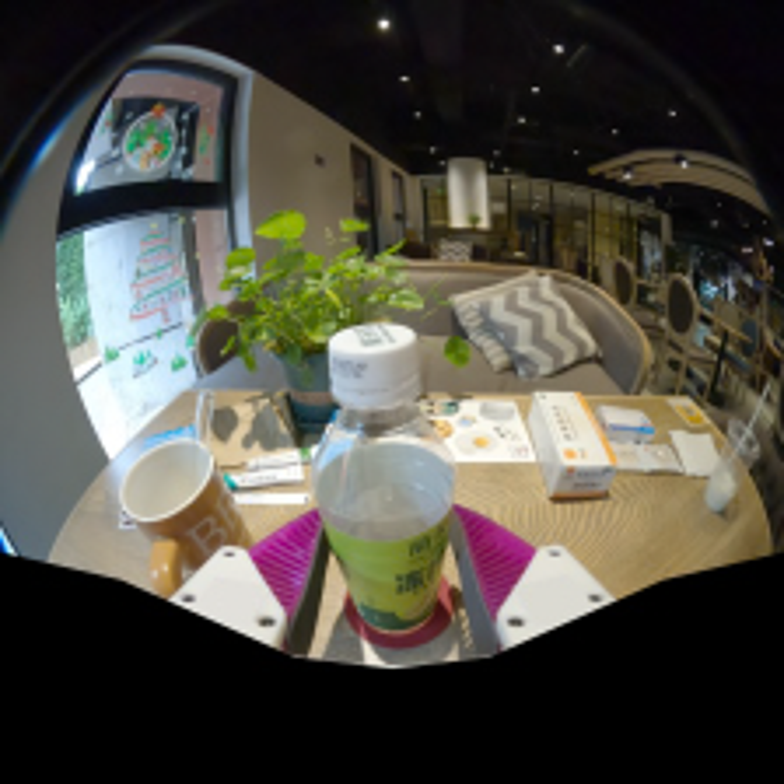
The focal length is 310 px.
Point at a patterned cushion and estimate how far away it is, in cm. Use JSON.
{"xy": [544, 337], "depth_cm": 103.9}
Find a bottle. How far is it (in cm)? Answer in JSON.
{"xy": [383, 477], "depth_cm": 9.6}
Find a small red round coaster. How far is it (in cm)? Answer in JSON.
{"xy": [442, 617], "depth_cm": 19.0}
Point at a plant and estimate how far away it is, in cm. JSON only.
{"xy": [299, 299], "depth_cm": 33.2}
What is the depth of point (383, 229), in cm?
426.0
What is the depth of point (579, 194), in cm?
424.1
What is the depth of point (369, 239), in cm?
387.0
